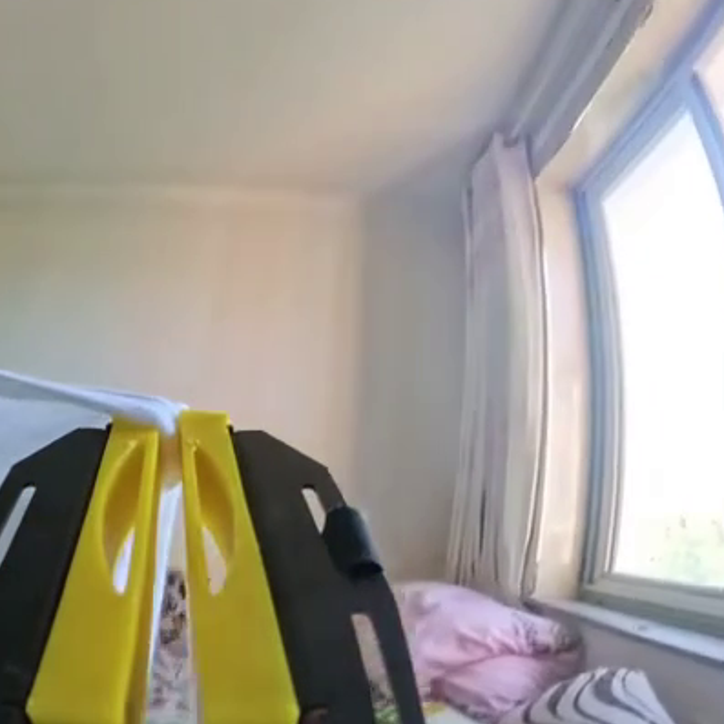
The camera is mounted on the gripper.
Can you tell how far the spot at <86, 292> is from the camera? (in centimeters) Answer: 269.3 centimeters.
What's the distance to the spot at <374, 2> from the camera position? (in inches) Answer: 74.2 inches.
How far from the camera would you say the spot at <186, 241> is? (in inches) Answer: 113.7 inches.
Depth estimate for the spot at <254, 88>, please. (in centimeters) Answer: 232.6 centimeters.
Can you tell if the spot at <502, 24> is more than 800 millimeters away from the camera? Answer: Yes.
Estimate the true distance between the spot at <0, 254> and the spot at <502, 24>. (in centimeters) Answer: 303.9 centimeters.
